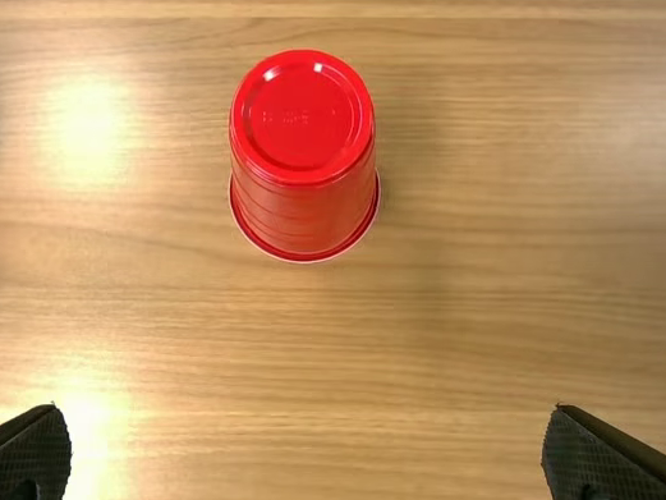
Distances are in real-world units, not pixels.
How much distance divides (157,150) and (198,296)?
0.102 m

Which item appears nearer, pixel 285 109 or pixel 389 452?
pixel 285 109

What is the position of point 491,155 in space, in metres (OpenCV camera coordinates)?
(0.105, -0.063, 0.335)

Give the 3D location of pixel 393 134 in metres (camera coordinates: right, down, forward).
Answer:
(0.040, -0.077, 0.334)

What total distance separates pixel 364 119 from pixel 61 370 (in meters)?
0.240

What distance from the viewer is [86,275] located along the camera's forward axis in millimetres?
309

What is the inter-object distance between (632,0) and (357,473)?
0.372 meters

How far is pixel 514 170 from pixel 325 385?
0.186 metres

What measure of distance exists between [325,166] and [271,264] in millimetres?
120

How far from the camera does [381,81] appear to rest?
34.0 centimetres

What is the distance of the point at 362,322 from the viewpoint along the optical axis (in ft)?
1.027

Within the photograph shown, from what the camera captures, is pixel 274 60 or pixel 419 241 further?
pixel 419 241

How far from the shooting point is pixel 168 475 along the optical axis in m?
0.292

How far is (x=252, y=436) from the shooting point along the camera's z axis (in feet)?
0.979

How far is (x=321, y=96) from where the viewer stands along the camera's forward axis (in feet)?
0.703

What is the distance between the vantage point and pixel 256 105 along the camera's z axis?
0.698ft

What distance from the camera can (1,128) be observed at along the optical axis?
1.054 feet

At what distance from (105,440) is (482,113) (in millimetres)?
321

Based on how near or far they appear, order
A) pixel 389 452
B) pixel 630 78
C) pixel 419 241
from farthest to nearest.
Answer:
1. pixel 630 78
2. pixel 419 241
3. pixel 389 452

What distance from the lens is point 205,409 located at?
299 millimetres

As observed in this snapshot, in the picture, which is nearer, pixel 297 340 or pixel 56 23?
pixel 297 340

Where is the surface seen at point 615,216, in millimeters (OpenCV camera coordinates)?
(184, -22, 333)

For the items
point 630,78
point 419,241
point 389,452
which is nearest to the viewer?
point 389,452
